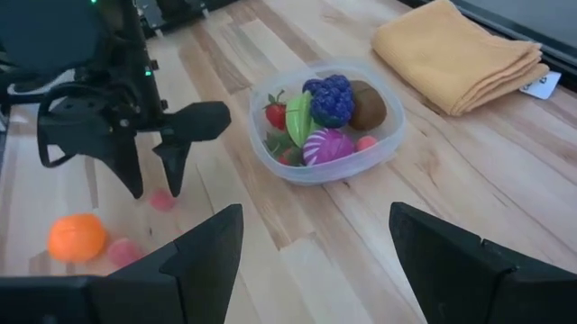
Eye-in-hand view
**Question:** Estimate how much forward motion is left before the fingertips come level with the pink fruit at column 329, row 145. A rough figure will do. Answer in a sentence.
**Answer:** The remaining forward travel before the fingers are even with the pink fruit at column 329, row 145 is 8 in.

**Question:** As seen by the hand camera, should the hand move up or down to line up on the orange cloth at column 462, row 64? Answer in a sentence.
**Answer:** In image space, the end effector points at the orange cloth after moving up.

**Question:** How far is the strawberry at column 275, row 112 from my fingertips? A rough figure will do. Answer in a sentence.
**Answer:** The strawberry at column 275, row 112 sits 11 in from the gripper's fingertips.

**Question:** Does the orange cloth lie left or right of the jaws? Answer in a sentence.
**Answer:** Relative to the gripper, the orange cloth is on the right.

**Question:** Gripper needs to go left or right to reach the pink fruit at column 329, row 145? Answer in a sentence.
**Answer:** To line up with the pink fruit at column 329, row 145, the gripper must shift right.

**Question:** Question for the scene: gripper goes 9.1 in ahead in its facing direction — is the orange cloth still beyond it? True or false?
**Answer:** true

